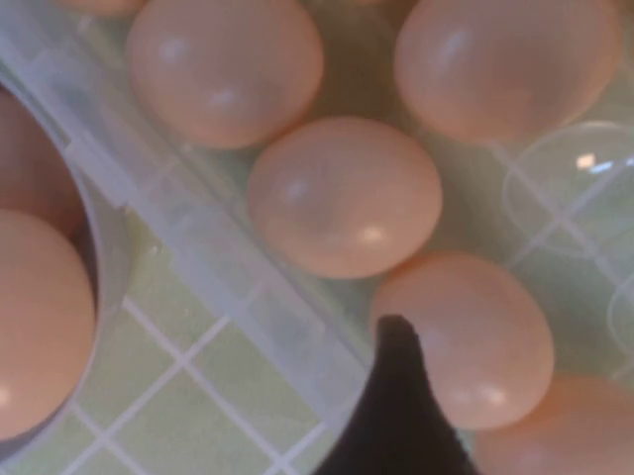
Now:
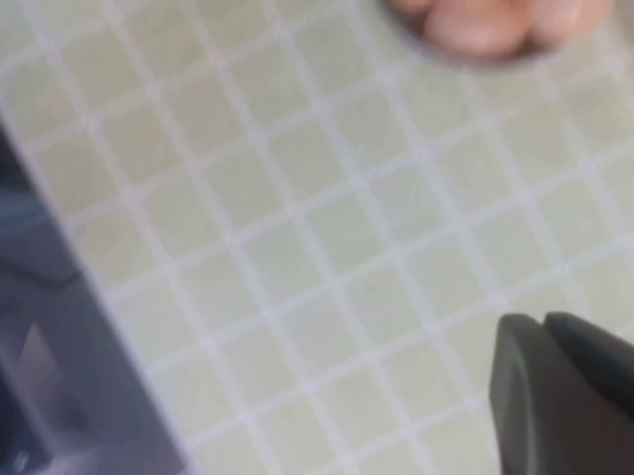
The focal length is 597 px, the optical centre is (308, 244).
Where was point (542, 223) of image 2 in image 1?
out of view
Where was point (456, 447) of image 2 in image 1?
out of view
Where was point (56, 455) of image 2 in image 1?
out of view
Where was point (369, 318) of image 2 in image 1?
out of view
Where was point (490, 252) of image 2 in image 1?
out of view
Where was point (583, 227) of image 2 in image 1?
out of view
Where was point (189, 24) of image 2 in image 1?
out of view
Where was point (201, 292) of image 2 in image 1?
out of view
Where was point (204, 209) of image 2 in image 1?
out of view
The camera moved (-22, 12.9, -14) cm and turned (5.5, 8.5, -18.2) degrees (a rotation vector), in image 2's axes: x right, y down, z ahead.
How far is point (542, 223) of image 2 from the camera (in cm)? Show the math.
Match in image 1: out of view, so can't triangulate
Depth ≈ 33.7 cm
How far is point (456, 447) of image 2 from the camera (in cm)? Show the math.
Match in image 1: out of view, so can't triangulate
Depth ≈ 34.1 cm
